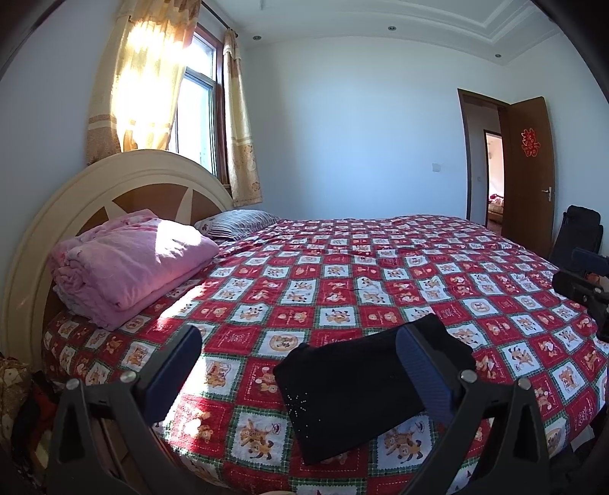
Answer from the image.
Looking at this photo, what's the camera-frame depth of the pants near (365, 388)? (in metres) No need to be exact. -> Estimated at 0.28 metres.
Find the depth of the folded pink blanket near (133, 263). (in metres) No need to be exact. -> Approximately 0.50 metres.
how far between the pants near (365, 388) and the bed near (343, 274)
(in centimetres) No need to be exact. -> I get 44 centimetres.
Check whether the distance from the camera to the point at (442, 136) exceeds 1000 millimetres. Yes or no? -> yes
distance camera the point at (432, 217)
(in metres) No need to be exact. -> Roughly 1.51 metres from the viewpoint.
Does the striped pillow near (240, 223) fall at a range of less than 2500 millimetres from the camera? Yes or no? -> yes
